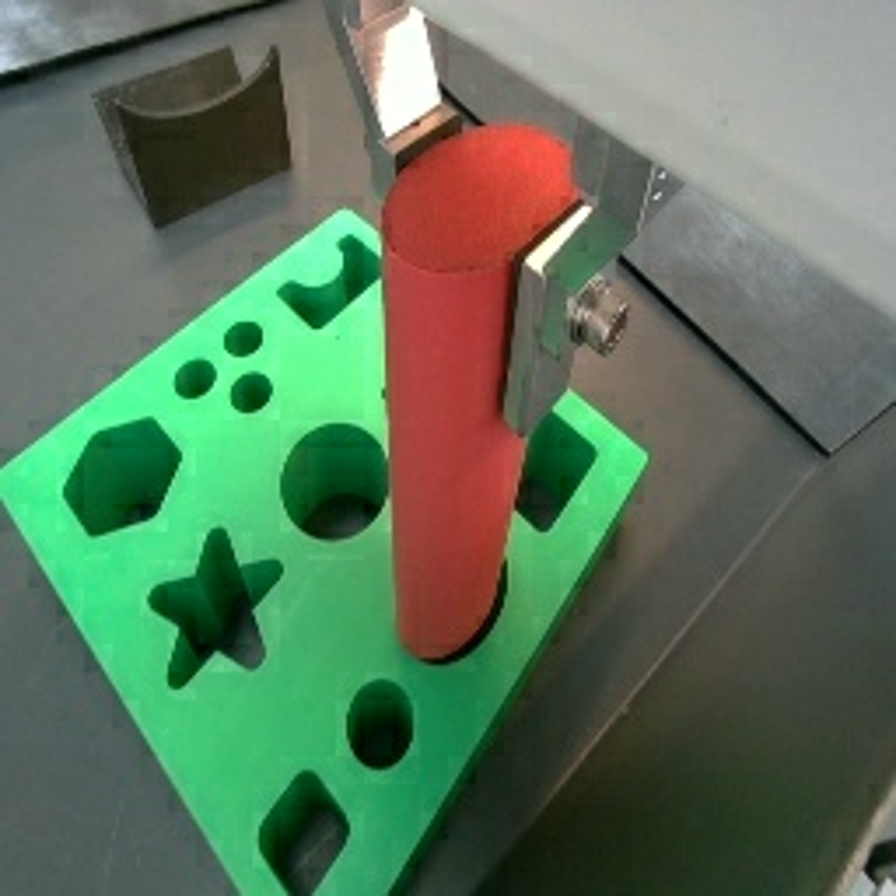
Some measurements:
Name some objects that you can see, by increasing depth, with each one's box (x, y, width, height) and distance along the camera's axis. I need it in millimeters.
green shape sorter board: [0, 210, 648, 686]; 252 mm
dark grey curved block: [94, 49, 196, 179]; 403 mm

